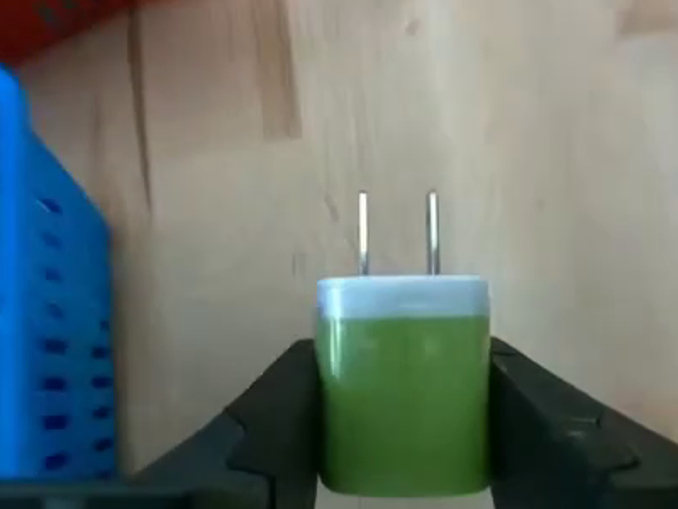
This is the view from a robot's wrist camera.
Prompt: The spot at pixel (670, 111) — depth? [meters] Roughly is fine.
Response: It's roughly 0.14 m from the lens.

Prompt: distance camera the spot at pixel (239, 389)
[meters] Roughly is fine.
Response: Maybe 0.14 m.

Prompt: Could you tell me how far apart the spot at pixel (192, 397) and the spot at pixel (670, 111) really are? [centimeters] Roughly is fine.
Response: I get 14 cm.

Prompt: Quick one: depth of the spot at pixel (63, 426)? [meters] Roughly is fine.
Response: Roughly 0.10 m.

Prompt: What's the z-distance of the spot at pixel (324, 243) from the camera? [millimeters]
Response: The spot at pixel (324, 243) sits about 141 mm away.

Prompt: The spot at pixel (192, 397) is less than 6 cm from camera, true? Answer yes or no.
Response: No

